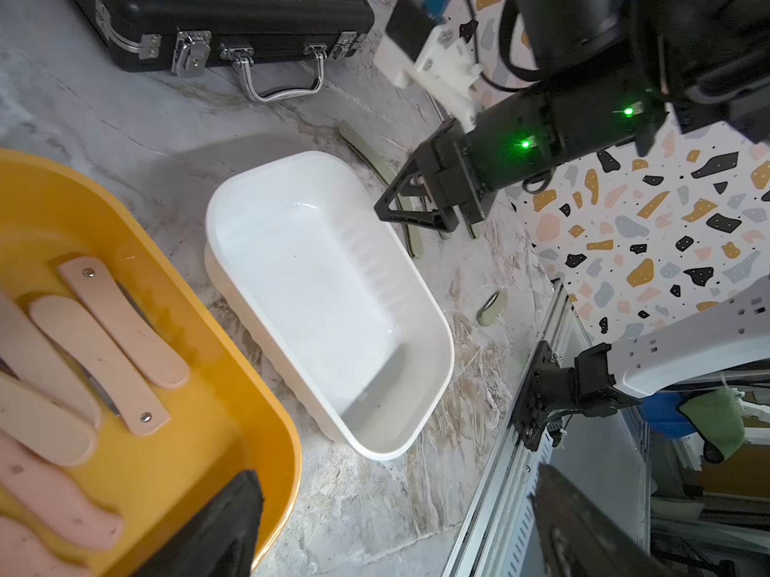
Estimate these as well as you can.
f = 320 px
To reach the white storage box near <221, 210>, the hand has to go left.
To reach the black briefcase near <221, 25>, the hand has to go left.
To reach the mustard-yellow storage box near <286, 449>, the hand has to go left.
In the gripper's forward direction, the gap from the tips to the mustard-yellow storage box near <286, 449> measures 3.5 inches.
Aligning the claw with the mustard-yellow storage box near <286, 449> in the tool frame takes 3.0 inches left and 3.7 inches down.
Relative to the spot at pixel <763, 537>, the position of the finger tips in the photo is higher.
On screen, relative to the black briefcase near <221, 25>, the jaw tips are lower.
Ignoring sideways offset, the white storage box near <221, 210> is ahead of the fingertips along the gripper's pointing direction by 6.9 inches.
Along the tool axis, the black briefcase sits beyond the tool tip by 10.7 inches.
